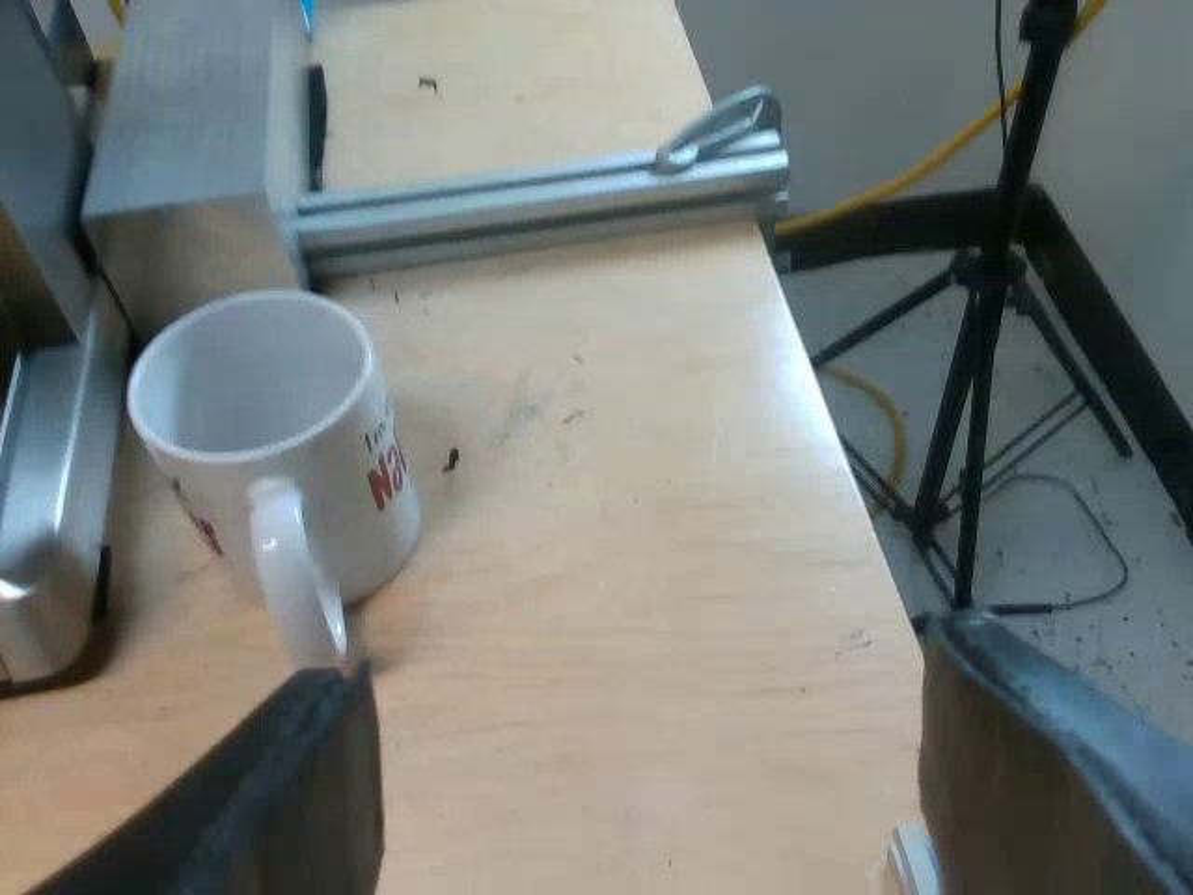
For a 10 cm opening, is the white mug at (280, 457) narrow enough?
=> yes
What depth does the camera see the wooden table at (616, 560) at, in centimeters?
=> 44.4 cm from the camera.
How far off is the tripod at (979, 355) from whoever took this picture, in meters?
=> Somewhere near 1.087 m.
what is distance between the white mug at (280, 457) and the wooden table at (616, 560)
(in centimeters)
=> Around 13.8 cm.
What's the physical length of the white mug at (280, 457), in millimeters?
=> Best guess, 119 mm.
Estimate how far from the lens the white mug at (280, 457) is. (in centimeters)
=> Its depth is about 36.7 cm.
